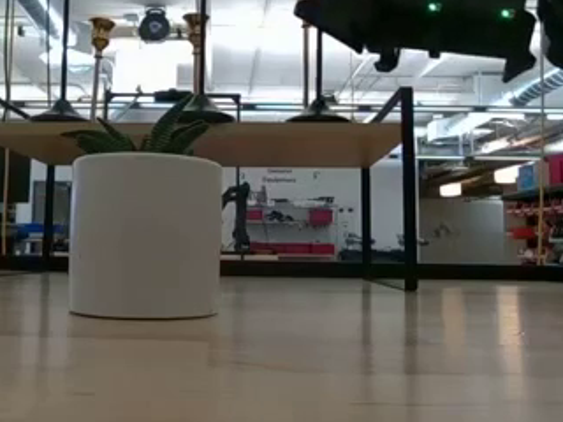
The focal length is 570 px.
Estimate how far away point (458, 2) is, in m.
0.494
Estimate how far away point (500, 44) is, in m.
0.489
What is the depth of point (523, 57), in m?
0.481
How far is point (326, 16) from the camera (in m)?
0.551
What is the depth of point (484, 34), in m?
0.489
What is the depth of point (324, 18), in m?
0.552
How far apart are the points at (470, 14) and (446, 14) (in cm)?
2.0
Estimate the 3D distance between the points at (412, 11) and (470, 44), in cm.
5.8
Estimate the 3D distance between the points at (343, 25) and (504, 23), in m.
0.134
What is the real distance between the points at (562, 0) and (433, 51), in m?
0.108
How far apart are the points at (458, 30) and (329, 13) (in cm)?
11.8
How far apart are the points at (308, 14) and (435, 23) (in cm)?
12.1
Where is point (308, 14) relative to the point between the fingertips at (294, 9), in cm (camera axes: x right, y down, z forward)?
1.1, 1.1, -1.8
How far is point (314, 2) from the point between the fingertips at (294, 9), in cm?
2.5
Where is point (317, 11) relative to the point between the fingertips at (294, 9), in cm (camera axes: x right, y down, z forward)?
1.9, 0.9, -2.4
